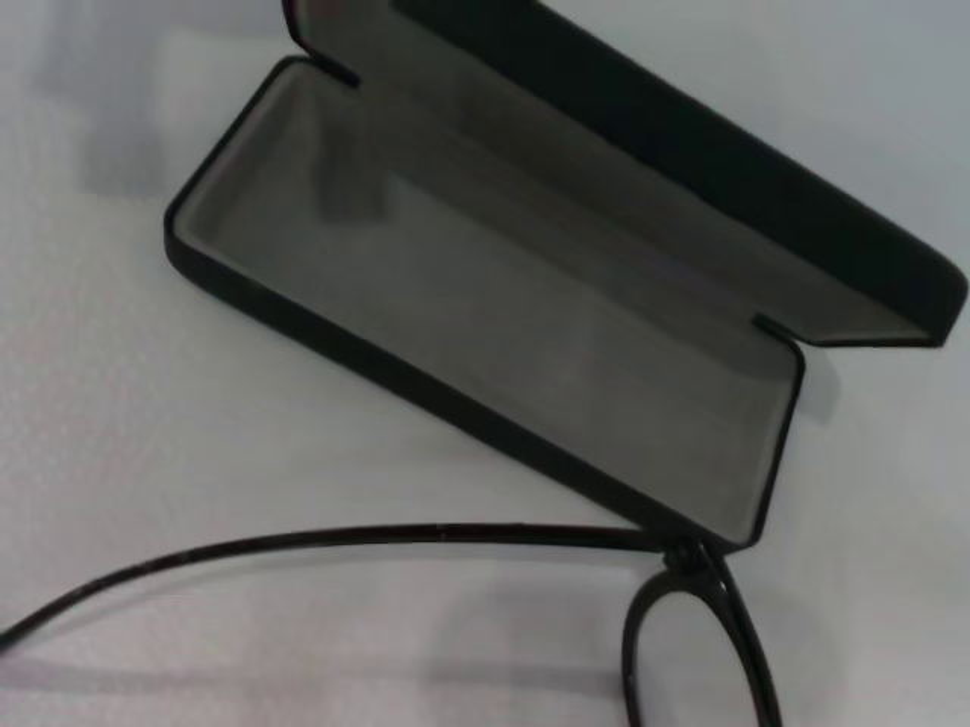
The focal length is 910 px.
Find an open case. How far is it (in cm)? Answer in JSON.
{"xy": [500, 349], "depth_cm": 25.4}
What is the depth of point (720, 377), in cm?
27.7
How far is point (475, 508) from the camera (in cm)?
24.3
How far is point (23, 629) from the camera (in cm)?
19.7
